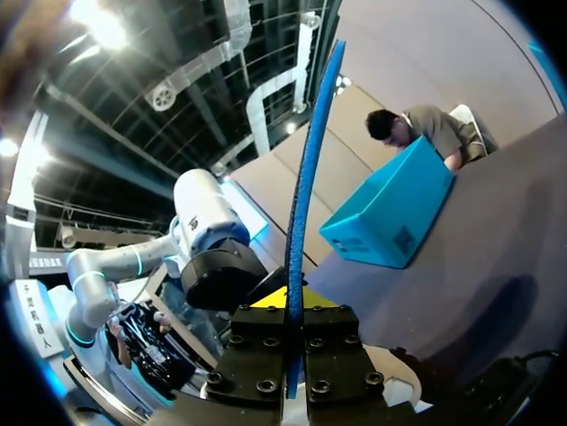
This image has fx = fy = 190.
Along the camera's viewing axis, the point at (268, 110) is 193.5 inches out.
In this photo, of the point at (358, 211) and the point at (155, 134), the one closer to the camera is the point at (358, 211).
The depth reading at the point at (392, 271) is 12.8 inches.
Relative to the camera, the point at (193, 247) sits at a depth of 9.2 inches.
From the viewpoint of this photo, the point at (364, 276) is 16.2 inches away.
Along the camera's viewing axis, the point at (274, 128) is 222.5 inches out.
